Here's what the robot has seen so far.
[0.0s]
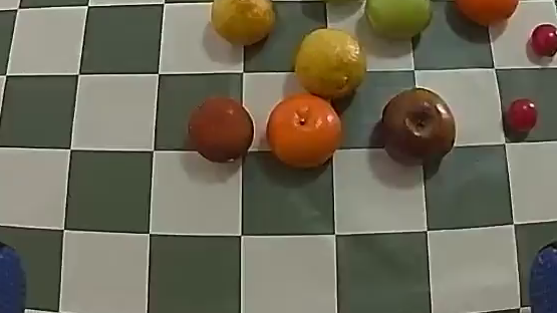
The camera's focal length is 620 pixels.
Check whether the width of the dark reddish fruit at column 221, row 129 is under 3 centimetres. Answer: no
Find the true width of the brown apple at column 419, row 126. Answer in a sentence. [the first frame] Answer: The brown apple at column 419, row 126 measures 6.6 centimetres across.
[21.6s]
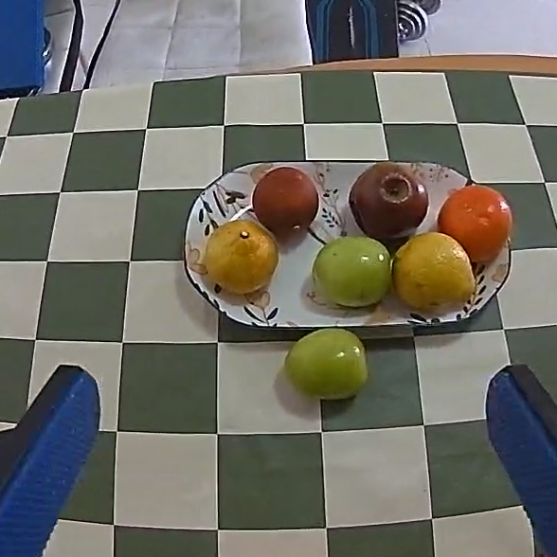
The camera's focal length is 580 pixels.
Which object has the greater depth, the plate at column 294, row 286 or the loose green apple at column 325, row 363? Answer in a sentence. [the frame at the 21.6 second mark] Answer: Between the plate at column 294, row 286 and the loose green apple at column 325, row 363, the object deeper in the scene is the plate.
